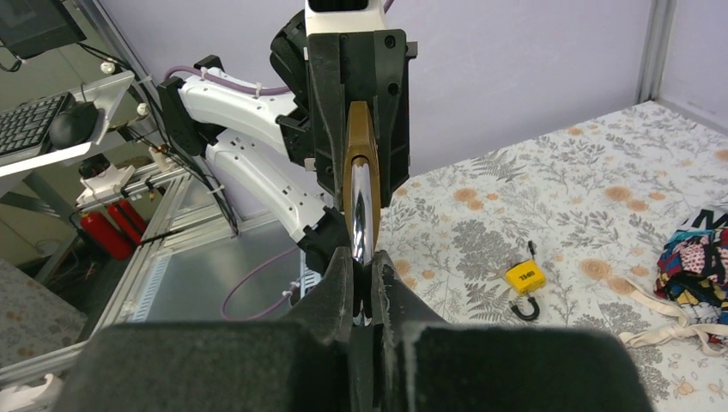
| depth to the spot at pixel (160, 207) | 111.8 centimeters |
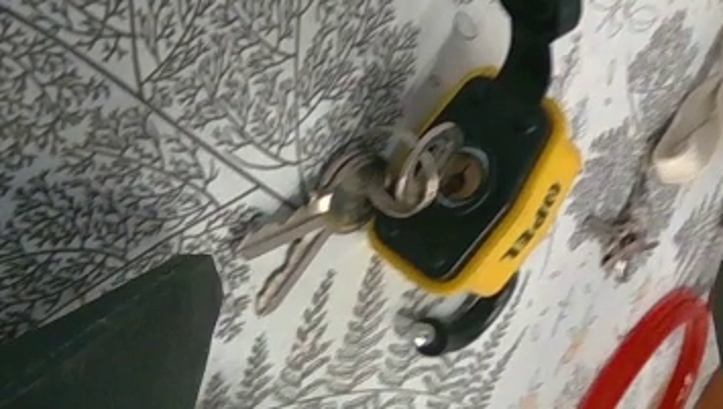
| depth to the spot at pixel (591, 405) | 38.1 centimeters |
